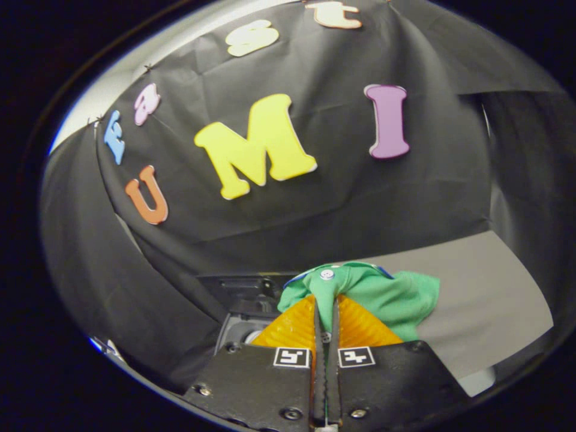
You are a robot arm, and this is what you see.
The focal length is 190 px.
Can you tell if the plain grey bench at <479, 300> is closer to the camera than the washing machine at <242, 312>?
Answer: Yep
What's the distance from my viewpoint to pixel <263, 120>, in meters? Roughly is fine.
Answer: 0.54
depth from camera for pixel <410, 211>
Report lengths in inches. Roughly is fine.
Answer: 24
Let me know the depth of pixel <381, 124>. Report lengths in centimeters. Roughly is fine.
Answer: 48
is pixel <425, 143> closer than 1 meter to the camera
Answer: Yep
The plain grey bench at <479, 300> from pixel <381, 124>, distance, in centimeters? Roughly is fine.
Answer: 58
